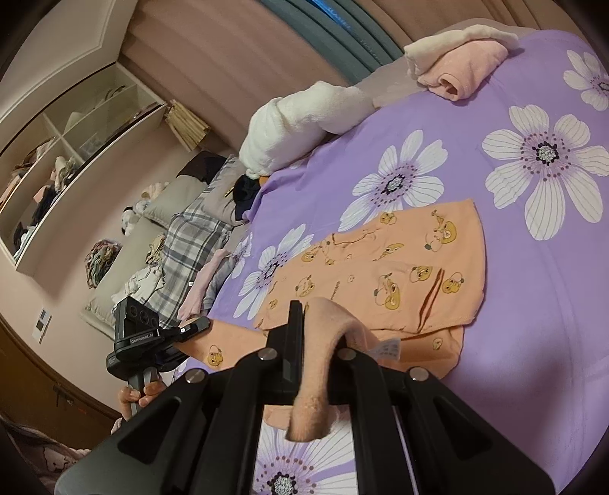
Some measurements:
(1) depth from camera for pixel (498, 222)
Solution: Approximately 19.9 centimetres.
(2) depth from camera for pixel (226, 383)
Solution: Approximately 6.7 centimetres.
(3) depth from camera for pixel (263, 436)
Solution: Approximately 24.0 centimetres.
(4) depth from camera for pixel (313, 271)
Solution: Approximately 41.0 centimetres.
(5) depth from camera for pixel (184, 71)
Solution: Approximately 118.6 centimetres.
